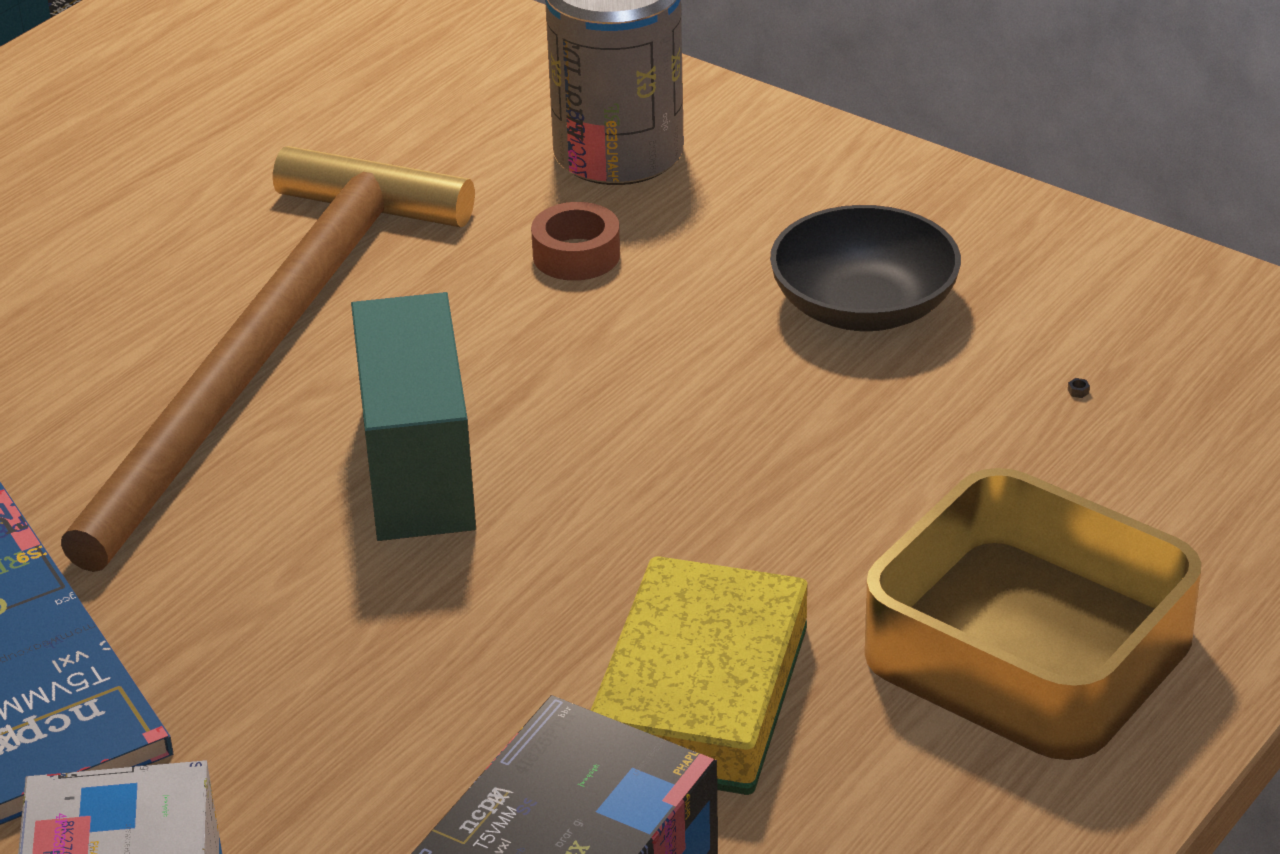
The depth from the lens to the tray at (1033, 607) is 1.29 m.
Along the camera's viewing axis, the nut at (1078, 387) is 1.42 m out.
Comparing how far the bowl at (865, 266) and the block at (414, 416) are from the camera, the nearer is the block.
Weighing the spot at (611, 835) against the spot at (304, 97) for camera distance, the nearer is the spot at (611, 835).
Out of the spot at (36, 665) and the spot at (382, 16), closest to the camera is the spot at (36, 665).
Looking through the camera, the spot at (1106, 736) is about 1.22 m away.
